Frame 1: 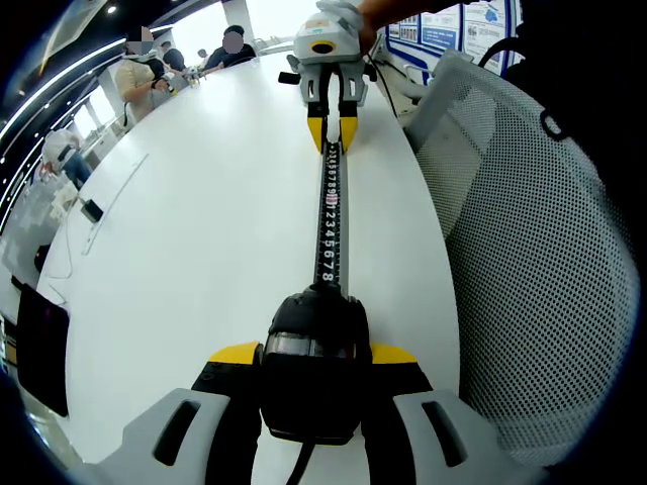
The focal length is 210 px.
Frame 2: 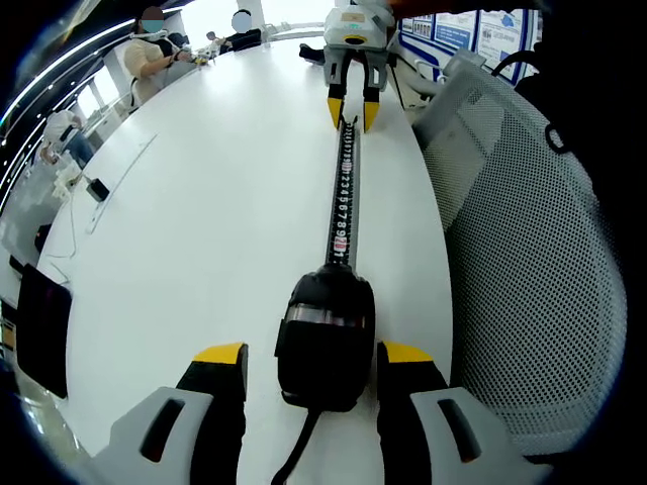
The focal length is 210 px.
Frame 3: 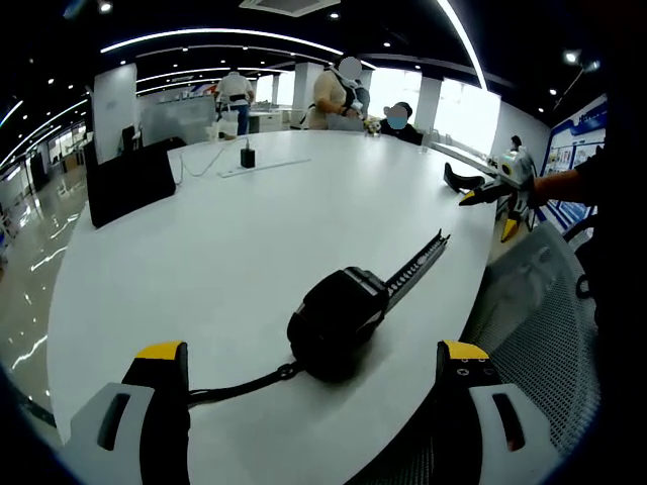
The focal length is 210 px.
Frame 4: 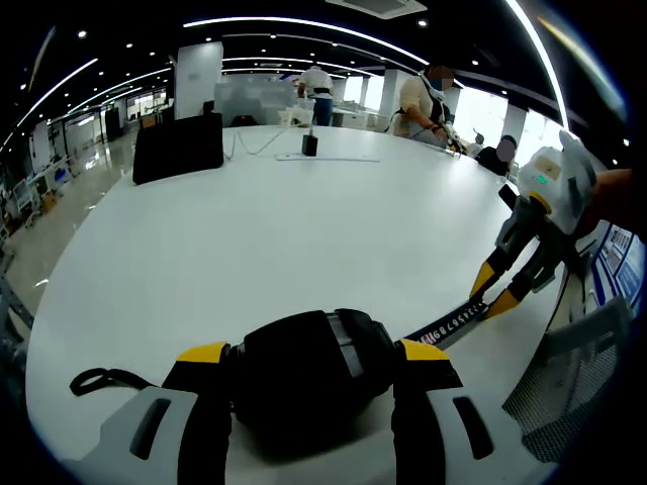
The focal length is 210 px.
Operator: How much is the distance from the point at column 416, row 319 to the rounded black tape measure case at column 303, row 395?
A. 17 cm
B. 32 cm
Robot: A
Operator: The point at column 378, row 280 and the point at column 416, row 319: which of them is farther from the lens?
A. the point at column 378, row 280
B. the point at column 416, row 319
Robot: A
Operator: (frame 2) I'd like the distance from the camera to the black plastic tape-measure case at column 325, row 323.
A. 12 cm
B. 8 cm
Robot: B
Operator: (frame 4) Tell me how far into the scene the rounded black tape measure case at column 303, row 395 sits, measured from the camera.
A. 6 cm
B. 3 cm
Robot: A
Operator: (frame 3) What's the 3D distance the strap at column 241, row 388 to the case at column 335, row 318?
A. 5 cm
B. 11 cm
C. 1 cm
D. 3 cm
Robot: B
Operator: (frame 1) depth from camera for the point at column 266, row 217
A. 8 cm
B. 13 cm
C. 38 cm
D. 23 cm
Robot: D
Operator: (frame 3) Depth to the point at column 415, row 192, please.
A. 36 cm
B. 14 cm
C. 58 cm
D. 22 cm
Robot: C
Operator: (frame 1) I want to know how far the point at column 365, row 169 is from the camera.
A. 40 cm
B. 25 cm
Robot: B
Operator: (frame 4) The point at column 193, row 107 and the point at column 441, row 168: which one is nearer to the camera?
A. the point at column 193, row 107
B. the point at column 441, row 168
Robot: B
